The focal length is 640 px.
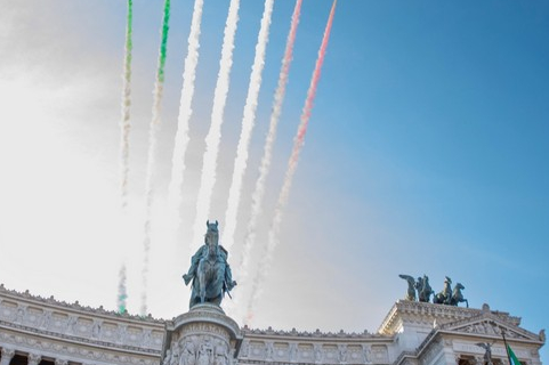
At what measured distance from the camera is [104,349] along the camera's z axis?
59644 millimetres

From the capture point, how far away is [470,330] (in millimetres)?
55014

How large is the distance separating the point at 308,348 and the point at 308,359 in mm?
1240

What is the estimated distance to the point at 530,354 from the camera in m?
56.2

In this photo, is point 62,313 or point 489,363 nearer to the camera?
point 489,363

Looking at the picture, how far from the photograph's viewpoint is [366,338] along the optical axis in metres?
63.2

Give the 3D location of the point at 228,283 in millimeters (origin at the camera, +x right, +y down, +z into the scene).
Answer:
(-2428, 5347, 33444)

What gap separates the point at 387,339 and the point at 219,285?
34810 mm

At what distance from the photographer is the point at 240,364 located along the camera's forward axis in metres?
61.1

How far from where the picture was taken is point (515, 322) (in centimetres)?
5985

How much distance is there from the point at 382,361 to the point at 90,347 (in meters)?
28.1

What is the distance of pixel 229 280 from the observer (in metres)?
33.5

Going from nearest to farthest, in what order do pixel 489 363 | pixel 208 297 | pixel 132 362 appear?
pixel 208 297 → pixel 489 363 → pixel 132 362

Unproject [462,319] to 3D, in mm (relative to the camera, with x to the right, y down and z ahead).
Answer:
(16383, 12028, 56227)

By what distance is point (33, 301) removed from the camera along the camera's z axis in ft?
200

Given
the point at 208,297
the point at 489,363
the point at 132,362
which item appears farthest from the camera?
the point at 132,362

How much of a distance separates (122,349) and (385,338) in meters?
25.5

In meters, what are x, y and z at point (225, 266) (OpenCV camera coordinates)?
(-2.62, 4.46, 33.57)

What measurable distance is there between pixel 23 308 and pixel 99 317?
24.1ft

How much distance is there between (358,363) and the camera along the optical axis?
61.2 m

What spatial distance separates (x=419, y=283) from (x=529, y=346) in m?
13.0

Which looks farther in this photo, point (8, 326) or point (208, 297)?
point (8, 326)

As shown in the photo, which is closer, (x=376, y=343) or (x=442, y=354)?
(x=442, y=354)
